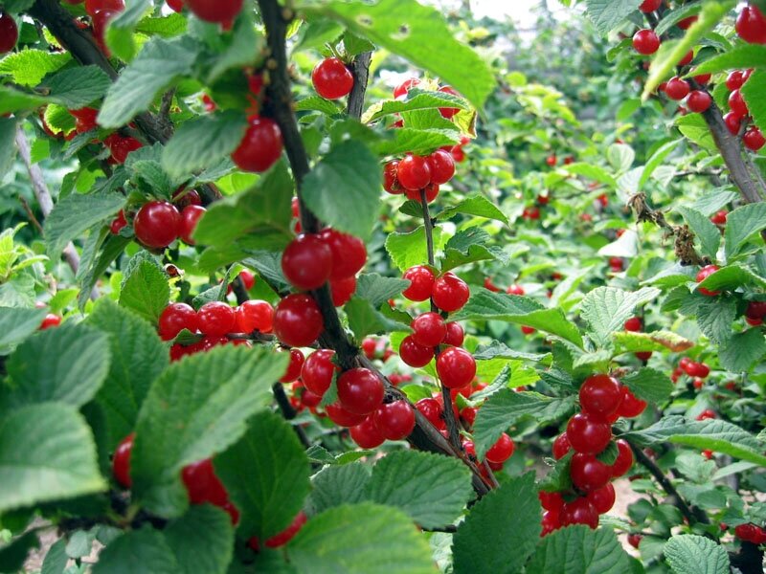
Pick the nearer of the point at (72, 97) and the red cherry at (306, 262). I'd say the red cherry at (306, 262).
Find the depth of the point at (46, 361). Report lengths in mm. Looks like 197 mm.
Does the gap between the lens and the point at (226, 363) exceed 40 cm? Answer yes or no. no
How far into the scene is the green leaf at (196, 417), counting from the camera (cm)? Maybe 19.2 cm.
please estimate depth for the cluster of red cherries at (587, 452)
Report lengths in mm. 286 mm.
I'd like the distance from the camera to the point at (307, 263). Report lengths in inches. Its depth is about 8.4 in.
